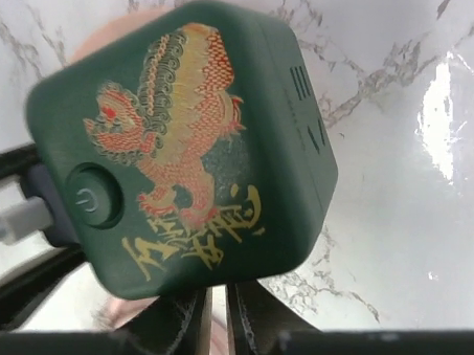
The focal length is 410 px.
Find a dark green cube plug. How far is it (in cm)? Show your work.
Position in the image: (181, 137)
Opposite edges: (137, 31), (252, 279)
Apparent size = sqrt((252 - 137)^2 + (279 - 31)^2) = 273 px
Actual size ≈ 5.5 cm
Depth = focal length * actual size / apparent size = 410 * 5.5 / 273 = 8.3 cm
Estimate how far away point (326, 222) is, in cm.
16.9
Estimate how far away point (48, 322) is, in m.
0.258
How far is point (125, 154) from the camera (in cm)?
8.7
